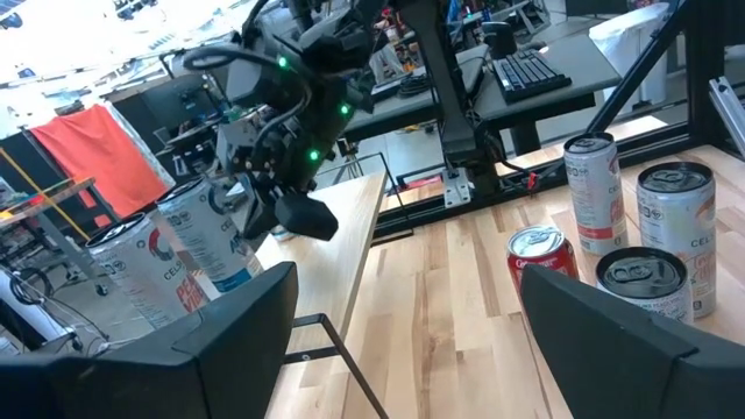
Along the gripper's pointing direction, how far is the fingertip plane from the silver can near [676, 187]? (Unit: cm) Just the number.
22.0
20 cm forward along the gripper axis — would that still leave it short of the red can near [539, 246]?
yep
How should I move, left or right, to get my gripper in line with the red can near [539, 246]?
right
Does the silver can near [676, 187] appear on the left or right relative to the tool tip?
right
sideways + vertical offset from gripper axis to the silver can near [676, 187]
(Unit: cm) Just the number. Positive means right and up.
25.3, -3.6
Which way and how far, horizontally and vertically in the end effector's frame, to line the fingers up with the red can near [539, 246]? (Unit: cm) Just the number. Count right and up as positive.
15.3, -10.4
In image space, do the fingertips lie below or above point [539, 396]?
above
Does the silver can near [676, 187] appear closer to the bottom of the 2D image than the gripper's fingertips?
nope
